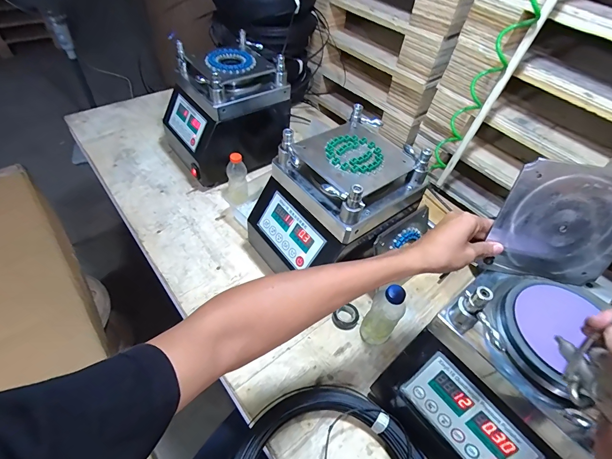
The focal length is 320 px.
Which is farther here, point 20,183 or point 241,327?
point 20,183

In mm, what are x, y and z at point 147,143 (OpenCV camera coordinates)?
(-498, -271, 1006)

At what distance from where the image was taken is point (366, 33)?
1157mm

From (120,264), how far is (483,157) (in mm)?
1649

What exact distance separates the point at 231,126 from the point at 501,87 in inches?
25.45

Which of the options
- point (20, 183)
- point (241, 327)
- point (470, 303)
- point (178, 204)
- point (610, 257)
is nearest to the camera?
point (241, 327)

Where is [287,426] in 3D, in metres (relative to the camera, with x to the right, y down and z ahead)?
(-0.031, 0.328, 0.532)

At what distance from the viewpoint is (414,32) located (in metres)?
0.910

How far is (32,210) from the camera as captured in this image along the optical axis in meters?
1.091

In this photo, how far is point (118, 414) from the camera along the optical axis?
20.9 cm

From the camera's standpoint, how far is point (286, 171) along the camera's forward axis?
0.613 m

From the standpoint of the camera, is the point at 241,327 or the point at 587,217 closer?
the point at 241,327

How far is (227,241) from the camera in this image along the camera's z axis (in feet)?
2.525

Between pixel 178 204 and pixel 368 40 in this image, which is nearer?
pixel 178 204

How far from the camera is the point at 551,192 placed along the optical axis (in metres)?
0.407

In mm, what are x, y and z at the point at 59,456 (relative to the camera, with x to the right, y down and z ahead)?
(-140, 129, 181)

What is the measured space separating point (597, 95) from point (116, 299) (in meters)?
1.944

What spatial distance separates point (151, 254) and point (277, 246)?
315mm

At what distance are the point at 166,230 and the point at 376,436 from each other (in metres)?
0.625

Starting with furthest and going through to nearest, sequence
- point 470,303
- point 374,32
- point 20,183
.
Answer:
point 374,32, point 20,183, point 470,303

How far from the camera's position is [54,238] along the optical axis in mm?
859

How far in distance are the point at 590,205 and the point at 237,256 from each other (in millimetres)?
641

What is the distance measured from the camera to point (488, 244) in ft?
1.458
